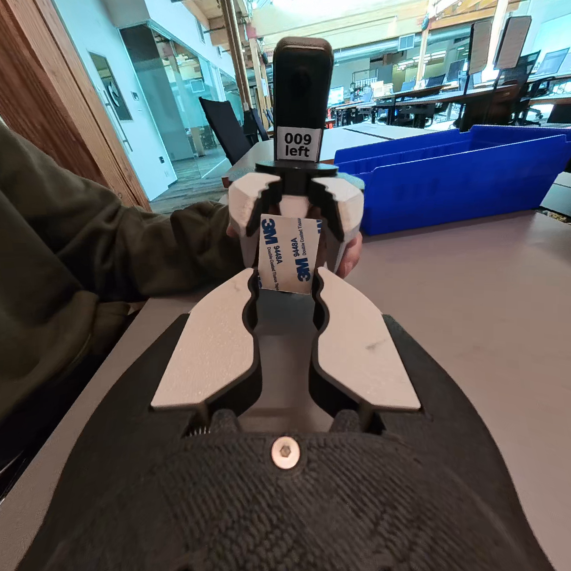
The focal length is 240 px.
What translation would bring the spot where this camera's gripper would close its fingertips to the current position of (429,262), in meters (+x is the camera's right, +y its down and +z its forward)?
(0.182, -0.021, 0.158)

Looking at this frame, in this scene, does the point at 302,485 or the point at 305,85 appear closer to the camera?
the point at 302,485

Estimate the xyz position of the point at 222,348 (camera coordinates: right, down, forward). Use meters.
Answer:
(-0.021, 0.021, 0.079)

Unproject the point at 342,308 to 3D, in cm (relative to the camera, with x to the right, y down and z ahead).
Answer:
(2.3, 0.9, 9.6)

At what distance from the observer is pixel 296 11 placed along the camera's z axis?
489.8 cm

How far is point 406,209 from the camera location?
1.166ft

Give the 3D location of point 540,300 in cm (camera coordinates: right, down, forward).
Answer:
(24.2, 1.4, 22.7)

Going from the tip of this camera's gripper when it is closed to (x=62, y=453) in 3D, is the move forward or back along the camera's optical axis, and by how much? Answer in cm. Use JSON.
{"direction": "forward", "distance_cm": 3.3}

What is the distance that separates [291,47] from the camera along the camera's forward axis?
169mm

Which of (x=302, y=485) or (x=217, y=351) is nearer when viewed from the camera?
(x=302, y=485)

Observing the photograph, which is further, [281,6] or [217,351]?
[281,6]

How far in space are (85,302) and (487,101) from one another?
12.515 feet

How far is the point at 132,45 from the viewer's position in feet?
13.199

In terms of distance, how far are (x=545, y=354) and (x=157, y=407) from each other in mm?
264

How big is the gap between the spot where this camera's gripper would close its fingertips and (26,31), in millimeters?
893

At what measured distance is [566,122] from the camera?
145.1 centimetres

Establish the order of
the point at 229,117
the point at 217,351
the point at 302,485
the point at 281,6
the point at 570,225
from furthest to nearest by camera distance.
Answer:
the point at 281,6, the point at 229,117, the point at 570,225, the point at 217,351, the point at 302,485

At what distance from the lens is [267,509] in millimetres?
42

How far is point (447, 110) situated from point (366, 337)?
4.323 metres

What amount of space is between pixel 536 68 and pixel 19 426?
6736mm

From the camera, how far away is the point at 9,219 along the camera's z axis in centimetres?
25.0

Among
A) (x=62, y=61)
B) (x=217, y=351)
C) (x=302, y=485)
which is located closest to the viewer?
(x=302, y=485)

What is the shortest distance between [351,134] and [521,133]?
89.2 centimetres

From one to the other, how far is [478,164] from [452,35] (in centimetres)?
708.4

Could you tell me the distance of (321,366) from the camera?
73mm

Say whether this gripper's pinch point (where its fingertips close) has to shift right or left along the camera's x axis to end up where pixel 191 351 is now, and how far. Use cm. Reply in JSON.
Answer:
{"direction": "left", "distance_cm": 3.1}

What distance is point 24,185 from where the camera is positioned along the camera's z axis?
10.77 inches
